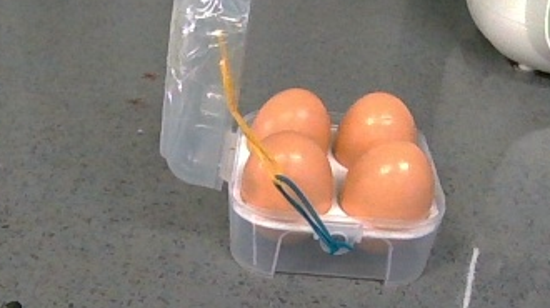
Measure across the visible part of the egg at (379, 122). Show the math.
True size ≈ 3.9 cm
Edge pixels: (335, 140), (408, 111)
Size in pixels = √((408 − 335)² + (140 − 111)²) = 79 px
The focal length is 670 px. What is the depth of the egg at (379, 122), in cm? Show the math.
Distance from the camera = focal length × true size / size in pixels = 670 × 3.9 / 79 = 33.1 cm
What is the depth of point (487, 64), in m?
0.556
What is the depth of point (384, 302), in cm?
30.4
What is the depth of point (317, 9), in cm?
66.8
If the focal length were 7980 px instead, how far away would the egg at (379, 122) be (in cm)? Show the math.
Distance from the camera = focal length × true size / size in pixels = 7980 × 3.9 / 79 = 393.9 cm
